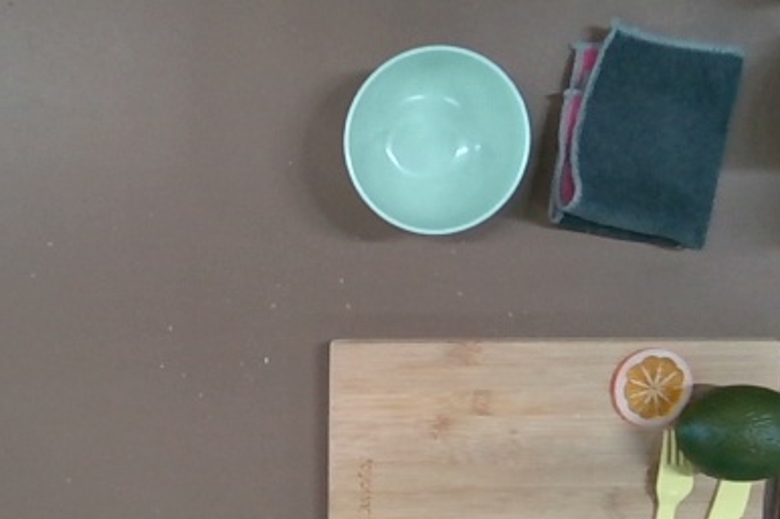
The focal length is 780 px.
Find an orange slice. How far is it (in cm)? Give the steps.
Pixel: (651, 380)
Opposite edges: (652, 348), (652, 427)
Apparent span = 427 − 348 = 79 px
True span ≈ 5.8 cm
Distance from the camera = focal length × true span / apparent span = 780 × 5.8 / 79 = 57.3 cm
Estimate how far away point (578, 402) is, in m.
0.570
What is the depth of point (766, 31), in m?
0.544
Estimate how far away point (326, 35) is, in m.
0.549
